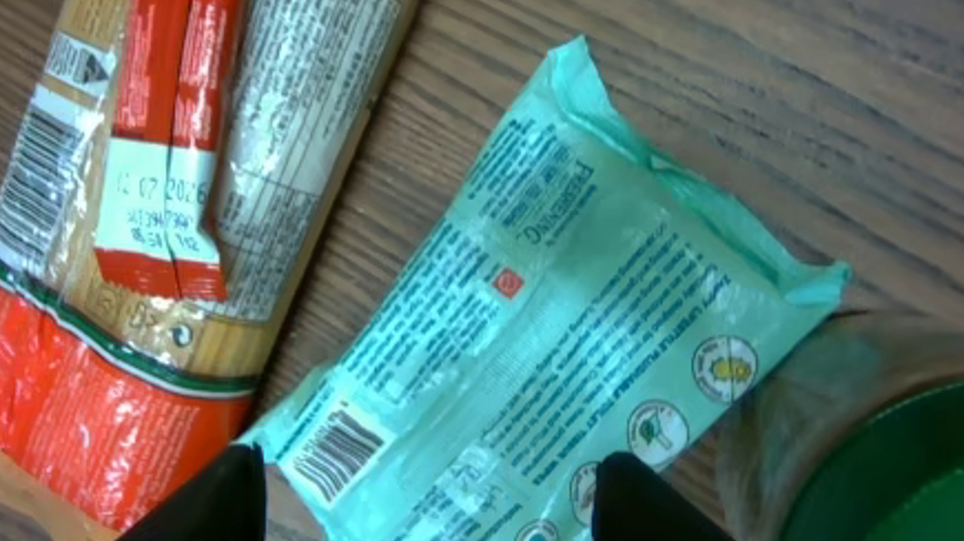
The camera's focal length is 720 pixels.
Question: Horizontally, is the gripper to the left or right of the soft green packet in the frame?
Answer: Left

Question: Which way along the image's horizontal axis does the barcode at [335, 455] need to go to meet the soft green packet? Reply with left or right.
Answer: Right

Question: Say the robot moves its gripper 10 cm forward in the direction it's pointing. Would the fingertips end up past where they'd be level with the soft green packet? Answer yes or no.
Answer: Yes

